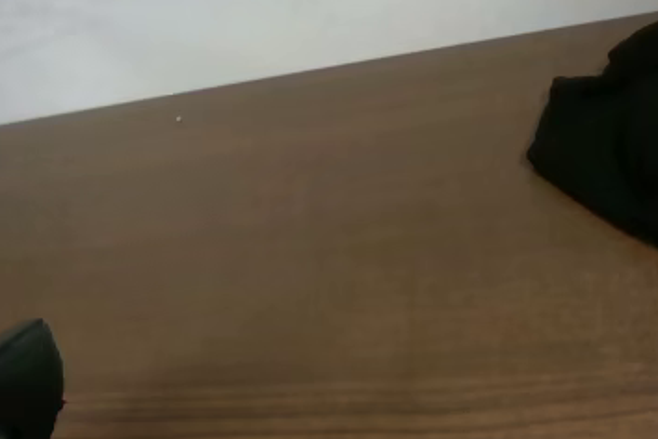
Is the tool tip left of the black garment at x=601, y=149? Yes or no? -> yes
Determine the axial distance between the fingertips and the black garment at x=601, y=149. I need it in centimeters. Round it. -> 26 centimeters ahead.
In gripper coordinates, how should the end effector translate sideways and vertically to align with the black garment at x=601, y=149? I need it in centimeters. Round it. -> Move 15 centimeters right and 9 centimeters down.
